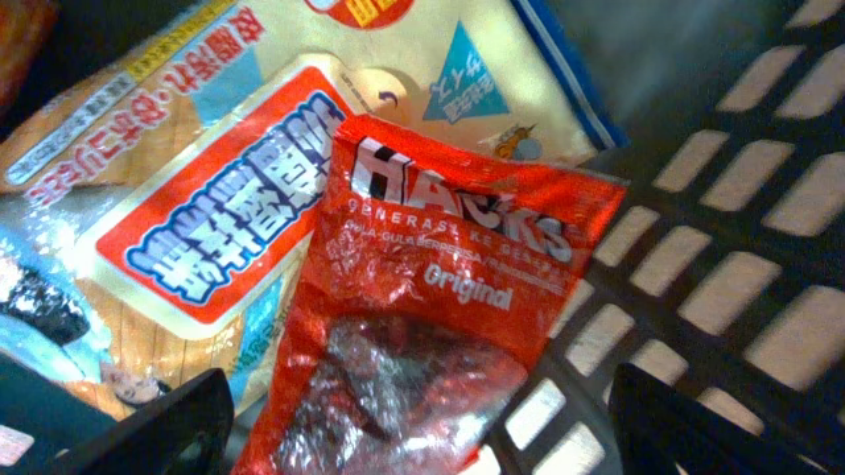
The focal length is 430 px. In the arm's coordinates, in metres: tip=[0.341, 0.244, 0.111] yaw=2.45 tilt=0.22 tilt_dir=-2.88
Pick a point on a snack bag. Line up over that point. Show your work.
Snack bag: at (456, 238)
Going straight down, the gripper lands at: (403, 305)
Offset right in the picture ≈ 0.017 m
Offset up in the picture ≈ 0.022 m
Picture right, in the arm's axes = (cos(yaw), sin(yaw)) = (cos(2.45), sin(2.45)) = (-0.770, 0.638)
Picture up, in the arm's axes = (-sin(yaw), cos(yaw)) = (-0.638, -0.770)
Move = offset right × picture right + offset up × picture up = 0.017 × (-0.770, 0.638) + 0.022 × (-0.638, -0.770) = (-0.027, -0.006) m
New position = tip + move = (0.341, 0.244) + (-0.027, -0.006) = (0.314, 0.238) m
Distance to move = √((-0.027)² + (-0.006)²) = 0.028 m
Lined up before moving (within 0.02 m)? 0.028 ≥ 0.02, so no
